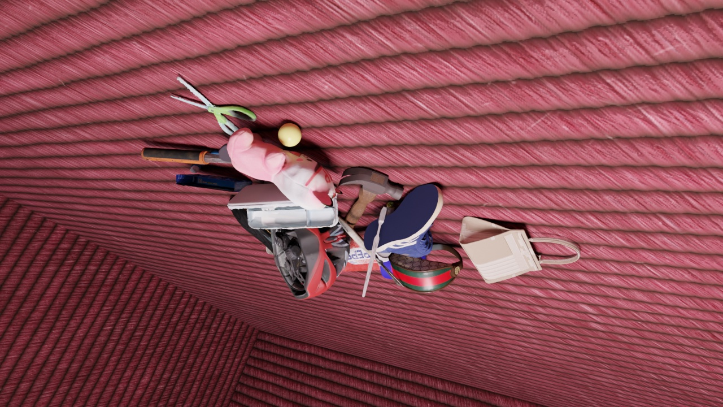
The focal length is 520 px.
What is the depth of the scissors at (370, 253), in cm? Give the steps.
Edges: (340, 217), (402, 285)
Actual size across the line of sight ≈ 19.4 cm
Size in pixels = √((402 − 340)² + (285 − 217)²) = 92 px
Distance = focal length × actual size ÷ size in pixels = 520 × 19.4 ÷ 92 = 109.7 cm
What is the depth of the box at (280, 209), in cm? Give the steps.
Edges: (227, 206), (338, 206)
Actual size across the line of sight ≈ 22.2 cm
Size in pixels = 338 − 227 = 111 px
Distance = focal length × actual size ÷ size in pixels = 520 × 22.2 ÷ 111 = 104.0 cm
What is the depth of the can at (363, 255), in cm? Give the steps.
Edges: (349, 251), (388, 255)
Actual size across the line of sight ≈ 9.3 cm
Size in pixels = √((388 − 349)² + (255 − 251)²) = 39 px
Distance = focal length × actual size ÷ size in pixels = 520 × 9.3 ÷ 39 = 124.0 cm
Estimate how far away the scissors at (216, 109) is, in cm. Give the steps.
Edges: (176, 79), (256, 118)
Actual size across the line of sight ≈ 16.1 cm
Size in pixels = √((256 − 176)² + (118 − 79)²) = 89 px
Distance = focal length × actual size ÷ size in pixels = 520 × 16.1 ÷ 89 = 94.1 cm
